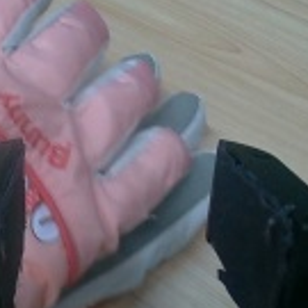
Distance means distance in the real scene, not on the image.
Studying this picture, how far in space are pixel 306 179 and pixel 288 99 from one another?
52 mm

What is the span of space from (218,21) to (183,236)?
16.1 centimetres

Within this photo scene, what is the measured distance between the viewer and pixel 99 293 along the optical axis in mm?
188

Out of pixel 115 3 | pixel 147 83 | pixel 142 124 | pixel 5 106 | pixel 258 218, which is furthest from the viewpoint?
pixel 115 3

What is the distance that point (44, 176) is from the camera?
15.7cm

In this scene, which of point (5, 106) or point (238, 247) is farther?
point (5, 106)

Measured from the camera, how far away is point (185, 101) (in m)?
0.242

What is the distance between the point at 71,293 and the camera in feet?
0.594

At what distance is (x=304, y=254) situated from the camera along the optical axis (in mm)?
78

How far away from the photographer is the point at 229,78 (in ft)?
0.953

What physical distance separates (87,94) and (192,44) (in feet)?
0.440

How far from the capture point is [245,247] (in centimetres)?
9.1

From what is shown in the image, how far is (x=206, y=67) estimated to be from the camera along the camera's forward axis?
0.294 meters

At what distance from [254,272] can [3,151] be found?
51 mm

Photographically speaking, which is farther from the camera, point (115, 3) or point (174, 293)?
point (115, 3)

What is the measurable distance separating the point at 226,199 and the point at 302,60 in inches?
8.86

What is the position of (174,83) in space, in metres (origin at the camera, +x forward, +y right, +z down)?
(0.285, 0.010, -0.040)

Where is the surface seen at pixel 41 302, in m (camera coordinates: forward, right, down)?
(0.154, -0.036, 0.047)

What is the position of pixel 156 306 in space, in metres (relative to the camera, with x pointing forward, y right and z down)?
(0.209, 0.000, 0.064)

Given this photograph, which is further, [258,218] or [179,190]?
[179,190]

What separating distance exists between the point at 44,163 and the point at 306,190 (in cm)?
9.3

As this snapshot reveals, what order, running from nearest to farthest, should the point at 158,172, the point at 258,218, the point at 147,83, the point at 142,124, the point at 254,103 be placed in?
the point at 258,218 < the point at 158,172 < the point at 147,83 < the point at 142,124 < the point at 254,103

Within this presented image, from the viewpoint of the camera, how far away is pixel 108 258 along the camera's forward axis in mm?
192
